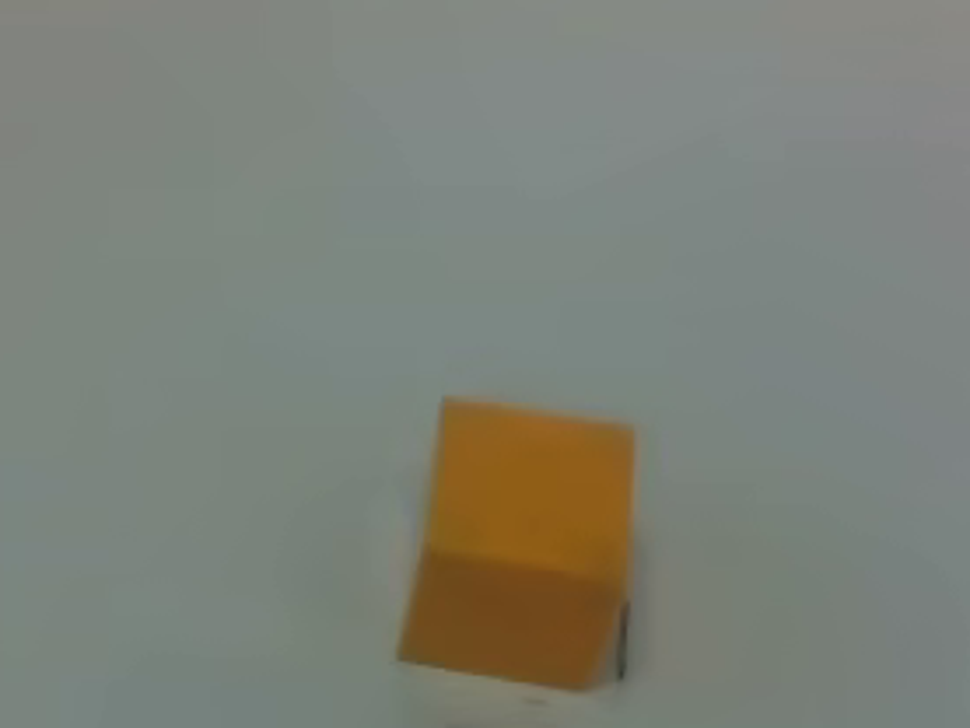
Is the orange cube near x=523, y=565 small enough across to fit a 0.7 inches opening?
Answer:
No.
